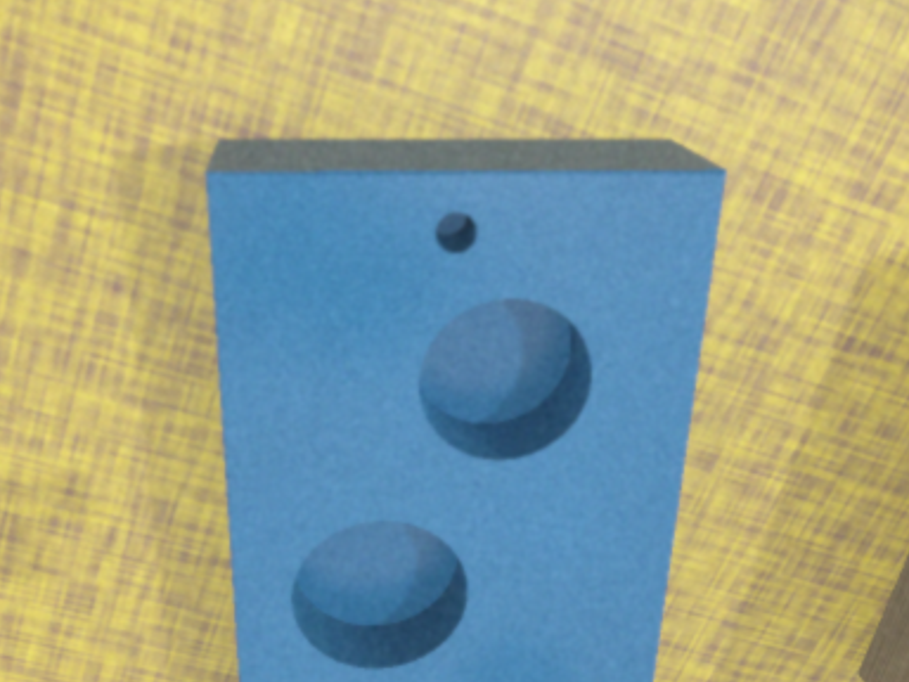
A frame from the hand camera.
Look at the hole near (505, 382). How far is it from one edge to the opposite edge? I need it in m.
0.03 meters.

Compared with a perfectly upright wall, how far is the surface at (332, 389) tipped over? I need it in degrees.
90 degrees.

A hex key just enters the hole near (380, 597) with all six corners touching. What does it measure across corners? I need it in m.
0.03 meters.

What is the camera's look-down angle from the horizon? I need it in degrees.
68 degrees.

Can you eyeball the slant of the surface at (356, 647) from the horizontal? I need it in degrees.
90 degrees.

